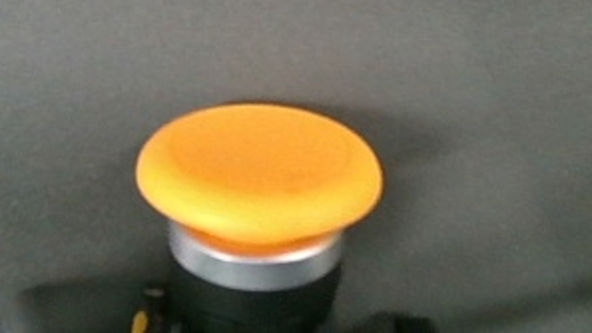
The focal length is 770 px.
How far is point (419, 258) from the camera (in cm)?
15.0
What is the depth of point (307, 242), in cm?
11.9
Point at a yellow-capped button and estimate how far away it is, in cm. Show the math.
Location: (262, 178)
Edge pixels: (136, 179), (381, 179)
Span in the image = 381 − 136 = 245 px
Actual span ≈ 3.9 cm
Distance = focal length × actual span / span in the image = 770 × 3.9 / 245 = 12.3 cm
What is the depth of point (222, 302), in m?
0.123
